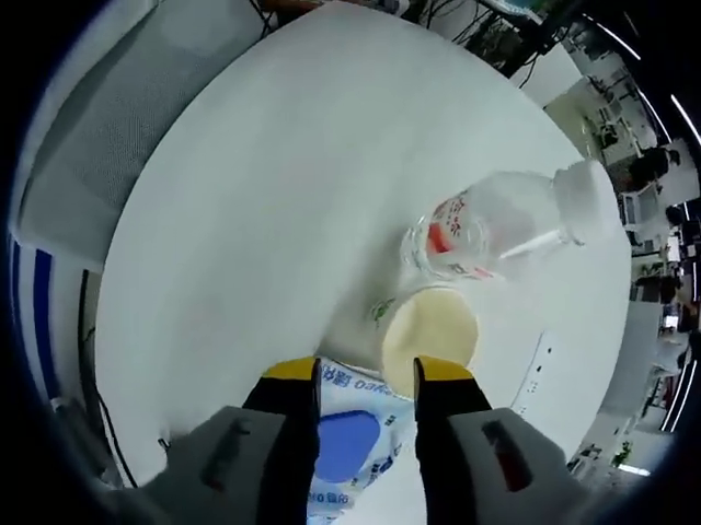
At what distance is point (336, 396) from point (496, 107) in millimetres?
454

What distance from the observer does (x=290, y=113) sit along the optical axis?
208 millimetres

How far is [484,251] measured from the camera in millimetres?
101

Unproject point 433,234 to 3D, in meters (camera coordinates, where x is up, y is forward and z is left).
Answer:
(0.014, 0.143, -0.045)

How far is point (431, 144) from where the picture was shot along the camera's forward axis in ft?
0.768

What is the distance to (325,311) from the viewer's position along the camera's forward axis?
194 millimetres

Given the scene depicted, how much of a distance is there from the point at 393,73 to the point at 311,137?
0.162m

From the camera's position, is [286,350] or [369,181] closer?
[286,350]

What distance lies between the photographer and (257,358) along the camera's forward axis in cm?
17.7

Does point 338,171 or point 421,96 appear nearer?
point 338,171

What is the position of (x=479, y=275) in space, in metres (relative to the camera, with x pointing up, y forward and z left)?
(-0.011, 0.115, -0.064)

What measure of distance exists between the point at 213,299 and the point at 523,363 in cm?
36.9

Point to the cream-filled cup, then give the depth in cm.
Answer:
[428,328], 12.9 cm

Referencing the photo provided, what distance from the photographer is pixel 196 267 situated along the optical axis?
0.572ft

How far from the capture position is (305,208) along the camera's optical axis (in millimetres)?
200

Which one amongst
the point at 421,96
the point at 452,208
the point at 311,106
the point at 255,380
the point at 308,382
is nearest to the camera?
the point at 308,382

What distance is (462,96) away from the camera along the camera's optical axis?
26.0 centimetres

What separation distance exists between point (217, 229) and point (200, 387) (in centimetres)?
16.0

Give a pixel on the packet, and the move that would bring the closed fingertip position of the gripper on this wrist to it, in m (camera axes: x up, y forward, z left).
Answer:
[346,443], offset (-0.128, 0.042, 0.027)

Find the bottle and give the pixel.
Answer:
(493, 224)
